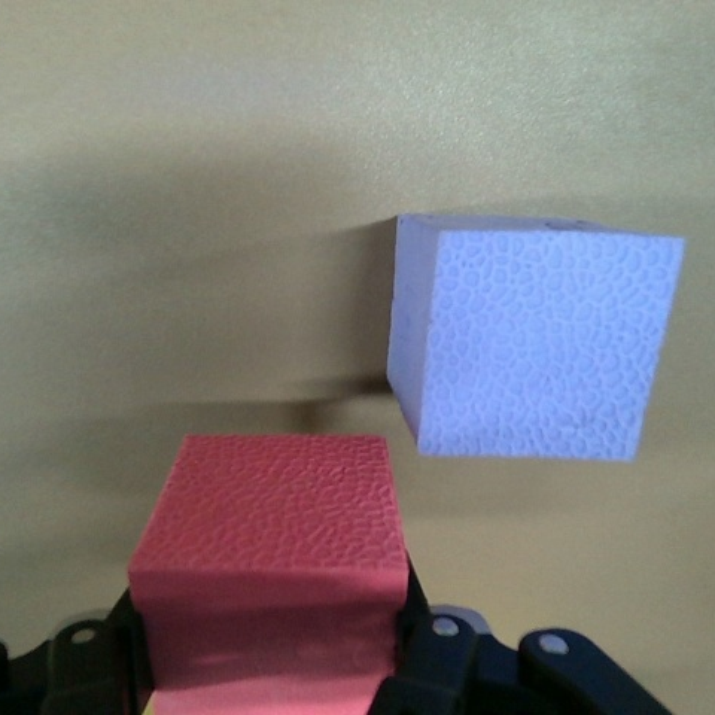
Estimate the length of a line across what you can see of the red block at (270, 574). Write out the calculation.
Real span ≈ 5.7 cm
Edges: (130, 574), (407, 574)
Apparent span = 407 - 130 = 277 px
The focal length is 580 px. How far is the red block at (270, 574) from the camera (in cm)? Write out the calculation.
Depth = focal length × real span / apparent span = 580 × 5.7 / 277 = 11.9 cm
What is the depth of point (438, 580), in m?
0.240
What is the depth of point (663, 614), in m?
0.244
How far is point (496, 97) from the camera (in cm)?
18.0
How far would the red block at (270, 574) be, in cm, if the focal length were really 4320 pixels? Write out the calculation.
Depth = focal length × real span / apparent span = 4320 × 5.7 / 277 = 88.9 cm
